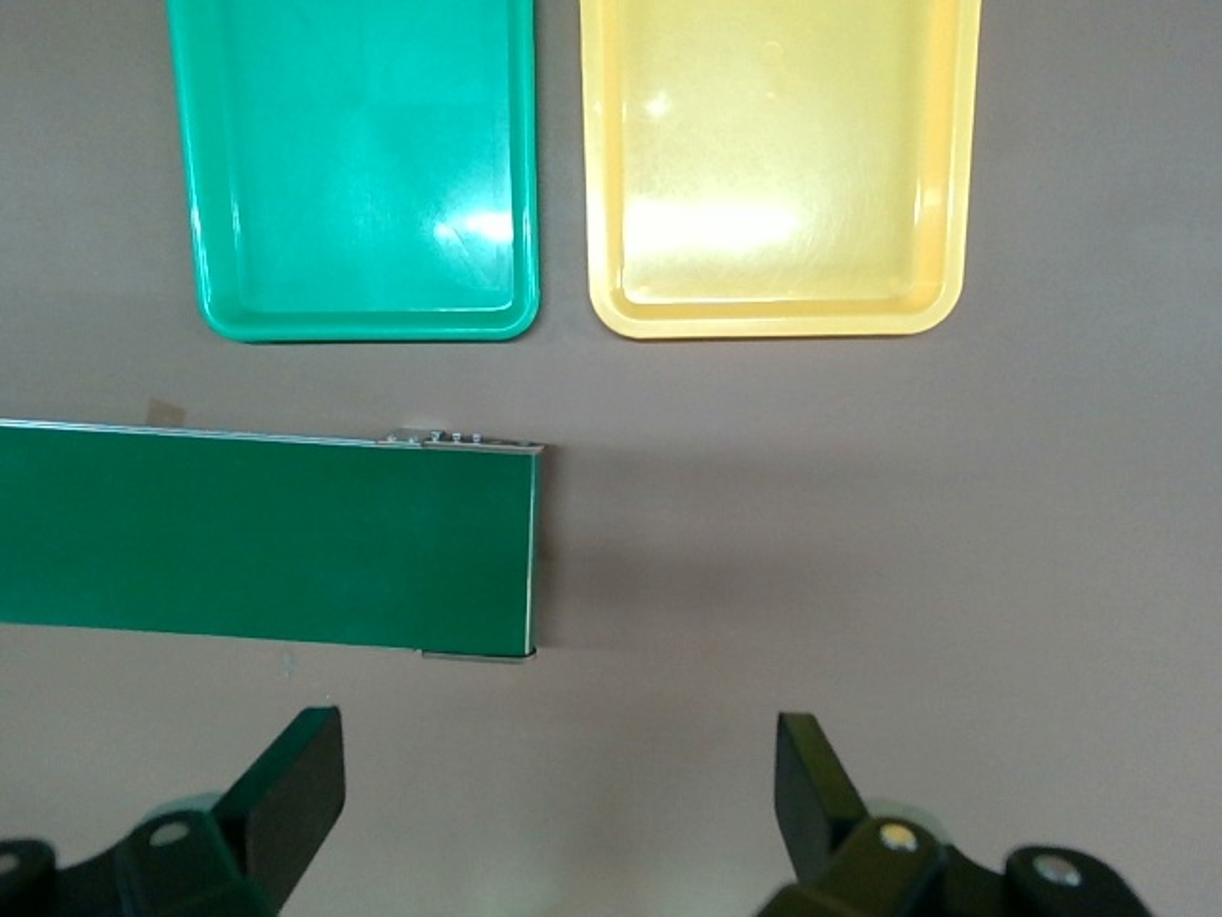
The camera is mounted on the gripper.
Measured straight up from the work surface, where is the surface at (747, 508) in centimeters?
Its height is 0.0 cm.
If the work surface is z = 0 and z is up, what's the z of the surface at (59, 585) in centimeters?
Its height is 7.1 cm.
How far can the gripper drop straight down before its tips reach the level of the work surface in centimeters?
The tips are 41.6 cm up.
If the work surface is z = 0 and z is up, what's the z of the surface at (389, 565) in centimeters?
It's 6.9 cm up.
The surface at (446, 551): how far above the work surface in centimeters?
It's 6.8 cm up.
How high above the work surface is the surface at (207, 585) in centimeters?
Its height is 7.1 cm.
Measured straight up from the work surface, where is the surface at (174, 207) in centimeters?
Its height is 0.0 cm.
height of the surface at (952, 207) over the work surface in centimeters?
It's 2.1 cm up.
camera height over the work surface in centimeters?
It's 56.6 cm up.
